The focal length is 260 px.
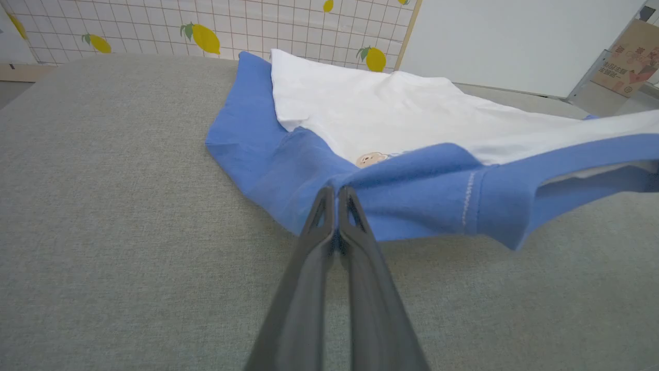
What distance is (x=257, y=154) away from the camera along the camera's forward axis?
0.826ft

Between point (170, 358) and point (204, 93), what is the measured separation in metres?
0.29

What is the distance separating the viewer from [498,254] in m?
0.23

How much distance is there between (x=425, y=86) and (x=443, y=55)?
85.1cm

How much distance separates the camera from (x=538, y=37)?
3.487ft

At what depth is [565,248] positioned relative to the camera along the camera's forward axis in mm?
253

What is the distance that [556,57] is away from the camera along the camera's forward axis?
1.15 meters

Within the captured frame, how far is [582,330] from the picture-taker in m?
0.21

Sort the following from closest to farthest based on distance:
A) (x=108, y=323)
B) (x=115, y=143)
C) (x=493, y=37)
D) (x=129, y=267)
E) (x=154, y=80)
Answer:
1. (x=108, y=323)
2. (x=129, y=267)
3. (x=115, y=143)
4. (x=154, y=80)
5. (x=493, y=37)

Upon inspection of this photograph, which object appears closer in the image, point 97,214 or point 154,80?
point 97,214

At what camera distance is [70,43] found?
757mm

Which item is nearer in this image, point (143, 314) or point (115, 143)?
point (143, 314)

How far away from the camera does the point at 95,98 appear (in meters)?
0.29

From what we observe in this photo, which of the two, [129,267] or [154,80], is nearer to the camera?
[129,267]

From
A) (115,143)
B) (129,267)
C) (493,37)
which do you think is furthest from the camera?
(493,37)

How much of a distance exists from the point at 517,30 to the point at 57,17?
1688mm

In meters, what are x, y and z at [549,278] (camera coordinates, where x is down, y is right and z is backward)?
(0.088, 0.206, -0.231)

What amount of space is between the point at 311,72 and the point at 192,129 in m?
0.20

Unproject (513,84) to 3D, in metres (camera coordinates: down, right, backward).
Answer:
(-0.513, 0.934, -1.237)

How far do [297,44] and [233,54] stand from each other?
0.742ft

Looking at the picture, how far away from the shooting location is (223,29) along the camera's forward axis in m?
0.79

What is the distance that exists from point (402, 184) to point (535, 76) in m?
1.57

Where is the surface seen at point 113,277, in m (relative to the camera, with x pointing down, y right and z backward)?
(0.065, -0.154, -0.176)
